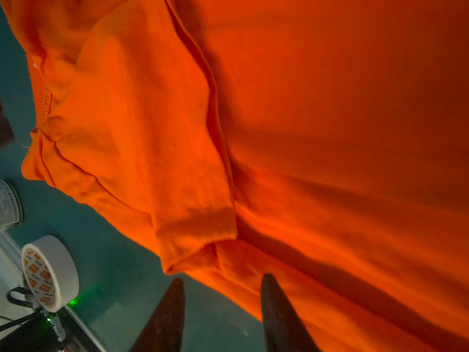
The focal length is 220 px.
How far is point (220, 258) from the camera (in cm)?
13.3
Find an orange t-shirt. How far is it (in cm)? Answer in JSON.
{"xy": [293, 133], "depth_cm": 11.6}
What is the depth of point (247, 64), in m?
0.12
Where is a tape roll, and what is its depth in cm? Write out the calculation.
Pixel: (54, 274)
Edges: (35, 240), (65, 304)
Apparent span = √((65 - 35)² + (304 - 240)²) = 71 px
Physical span ≈ 8.7 cm
Distance from the camera = focal length × physical span / apparent span = 220 × 8.7 / 71 = 27.0 cm
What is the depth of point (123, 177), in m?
0.16
